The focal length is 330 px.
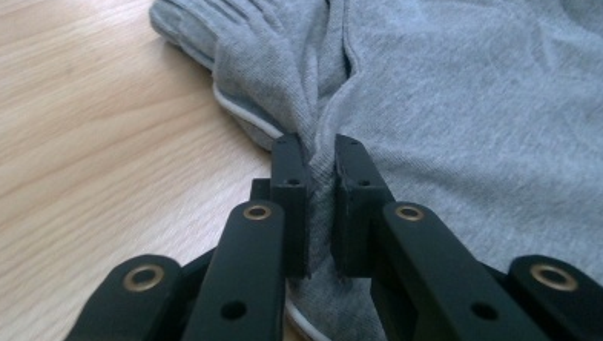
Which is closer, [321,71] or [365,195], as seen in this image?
[365,195]

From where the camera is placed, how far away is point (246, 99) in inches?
4.39

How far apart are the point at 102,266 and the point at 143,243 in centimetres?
1.3

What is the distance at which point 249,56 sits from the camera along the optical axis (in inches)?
4.10

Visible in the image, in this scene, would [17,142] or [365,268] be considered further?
[17,142]

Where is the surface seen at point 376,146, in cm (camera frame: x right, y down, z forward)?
(2.4, -0.8, 10.7)

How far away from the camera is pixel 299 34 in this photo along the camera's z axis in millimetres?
126

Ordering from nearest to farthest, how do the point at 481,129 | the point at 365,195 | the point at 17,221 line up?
the point at 365,195 < the point at 17,221 < the point at 481,129

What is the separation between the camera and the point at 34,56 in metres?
0.125

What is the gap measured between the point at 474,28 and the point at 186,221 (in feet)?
0.487

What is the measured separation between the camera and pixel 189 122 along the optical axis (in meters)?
0.123

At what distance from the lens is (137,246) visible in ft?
0.334

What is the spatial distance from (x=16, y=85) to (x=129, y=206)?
6.7 cm

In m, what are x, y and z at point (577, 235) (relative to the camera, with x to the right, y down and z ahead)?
(0.088, 0.021, 0.108)

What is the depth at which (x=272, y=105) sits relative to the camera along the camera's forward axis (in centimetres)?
10.4

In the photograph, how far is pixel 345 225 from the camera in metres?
0.080

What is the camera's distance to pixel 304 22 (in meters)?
0.131

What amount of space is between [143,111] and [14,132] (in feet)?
0.140

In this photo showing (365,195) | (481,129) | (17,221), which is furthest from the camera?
(481,129)

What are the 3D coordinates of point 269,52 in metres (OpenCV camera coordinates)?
(-0.010, -0.037, 0.106)

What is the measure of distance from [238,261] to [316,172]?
0.135 feet

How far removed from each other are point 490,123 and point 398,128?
0.132 ft
